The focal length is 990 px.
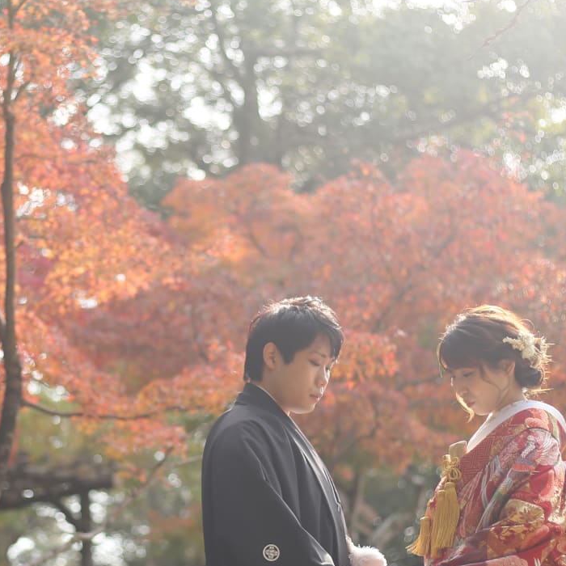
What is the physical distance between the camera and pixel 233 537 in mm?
2920

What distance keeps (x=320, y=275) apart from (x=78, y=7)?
410 centimetres

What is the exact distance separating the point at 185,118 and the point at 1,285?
31.0 feet

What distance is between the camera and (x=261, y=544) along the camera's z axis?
2888mm

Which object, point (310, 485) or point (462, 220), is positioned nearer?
point (310, 485)

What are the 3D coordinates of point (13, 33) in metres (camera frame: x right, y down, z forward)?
(-1.64, -1.52, 6.18)

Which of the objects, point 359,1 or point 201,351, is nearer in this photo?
point 201,351

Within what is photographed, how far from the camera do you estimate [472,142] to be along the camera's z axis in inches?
547

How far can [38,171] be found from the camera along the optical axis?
7545 mm

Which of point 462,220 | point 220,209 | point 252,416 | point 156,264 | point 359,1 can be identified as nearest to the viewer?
point 252,416

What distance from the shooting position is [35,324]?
809cm

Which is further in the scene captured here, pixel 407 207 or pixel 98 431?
pixel 98 431

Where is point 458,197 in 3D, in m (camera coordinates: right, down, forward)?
(1.72, -0.83, 9.72)

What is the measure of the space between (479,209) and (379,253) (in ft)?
3.65

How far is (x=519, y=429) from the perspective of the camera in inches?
120

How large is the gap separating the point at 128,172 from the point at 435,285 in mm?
8331

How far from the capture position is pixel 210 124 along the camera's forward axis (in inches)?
682

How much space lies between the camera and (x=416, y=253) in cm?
941

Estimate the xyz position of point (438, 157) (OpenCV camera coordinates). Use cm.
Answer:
(174, -140, 1116)

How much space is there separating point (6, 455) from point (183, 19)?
1019 centimetres

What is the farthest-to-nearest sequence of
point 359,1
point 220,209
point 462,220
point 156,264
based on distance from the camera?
point 359,1 → point 220,209 → point 462,220 → point 156,264

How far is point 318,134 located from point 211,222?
132 inches

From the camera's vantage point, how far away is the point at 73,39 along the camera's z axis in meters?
6.55
